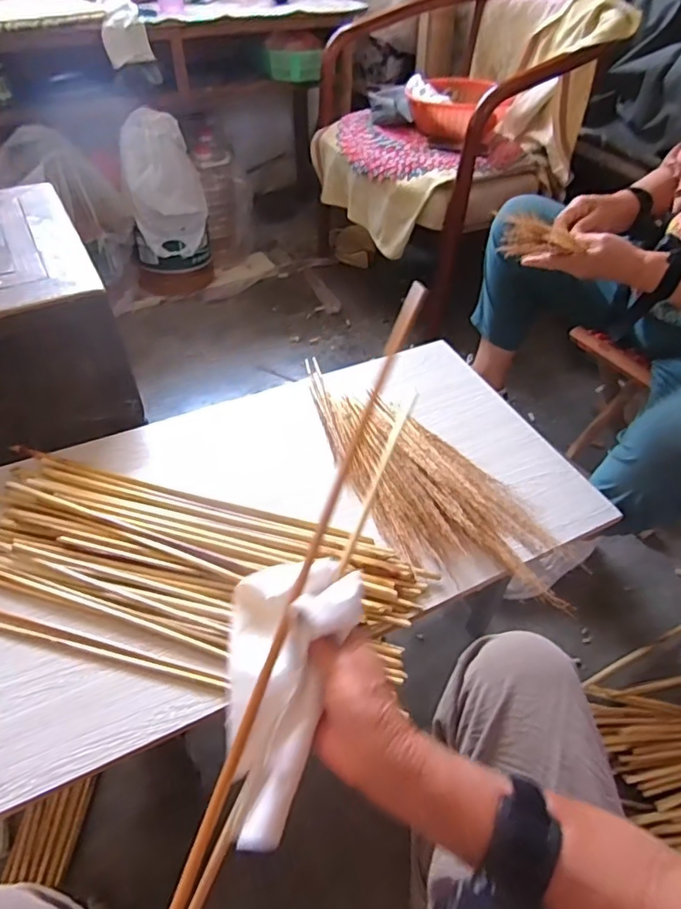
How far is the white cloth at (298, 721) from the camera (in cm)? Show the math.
Edge pixels: (296, 563), (265, 853)
True size ≈ 20.2 cm
Size in pixels = √((296 - 265)² + (853 - 563)²) = 292 px
Focal length ≈ 550 px
Distance from the camera = focal length × true size / size in pixels = 550 × 20.2 / 292 = 38.0 cm
